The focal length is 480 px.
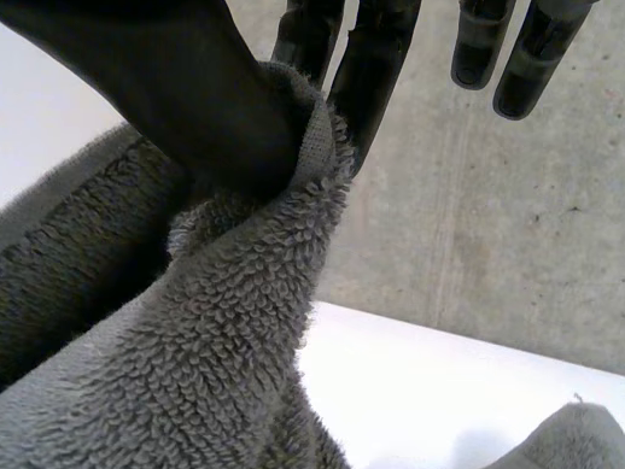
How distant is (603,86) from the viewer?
0.485 m

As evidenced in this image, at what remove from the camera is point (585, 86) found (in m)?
0.493

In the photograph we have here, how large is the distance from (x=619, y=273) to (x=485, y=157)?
0.188 m

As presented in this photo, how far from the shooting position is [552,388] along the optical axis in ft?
1.477

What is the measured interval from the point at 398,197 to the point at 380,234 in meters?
0.055

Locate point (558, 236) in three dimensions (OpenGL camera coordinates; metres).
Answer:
(0.272, -0.003, -0.516)

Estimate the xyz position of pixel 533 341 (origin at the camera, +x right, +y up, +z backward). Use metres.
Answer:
(0.252, -0.122, -0.535)

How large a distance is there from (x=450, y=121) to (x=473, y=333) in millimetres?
258

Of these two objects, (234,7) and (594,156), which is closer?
(594,156)

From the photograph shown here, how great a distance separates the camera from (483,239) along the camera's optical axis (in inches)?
21.92

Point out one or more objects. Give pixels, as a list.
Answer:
- towel (222, 333)

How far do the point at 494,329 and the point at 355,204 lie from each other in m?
0.233

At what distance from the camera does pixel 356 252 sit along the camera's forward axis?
0.640m

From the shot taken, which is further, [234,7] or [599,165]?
[234,7]

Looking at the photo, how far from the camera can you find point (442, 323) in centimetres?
58.7

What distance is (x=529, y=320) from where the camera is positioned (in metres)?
0.537

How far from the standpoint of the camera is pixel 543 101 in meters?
0.514
